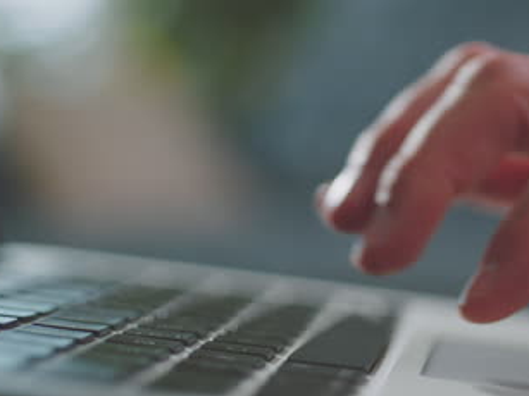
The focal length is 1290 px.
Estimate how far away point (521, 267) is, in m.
0.204
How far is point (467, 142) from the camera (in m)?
0.239
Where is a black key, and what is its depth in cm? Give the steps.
Position in the image: (99, 367)
Edge pixels: (43, 369), (152, 360)
Apparent span = √((152 - 43)² + (369 - 360)²) = 109 px
Physical span ≈ 1.5 cm
Distance from the camera = focal length · physical span / apparent span = 1290 · 1.5 / 109 = 17.8 cm
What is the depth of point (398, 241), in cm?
21.6
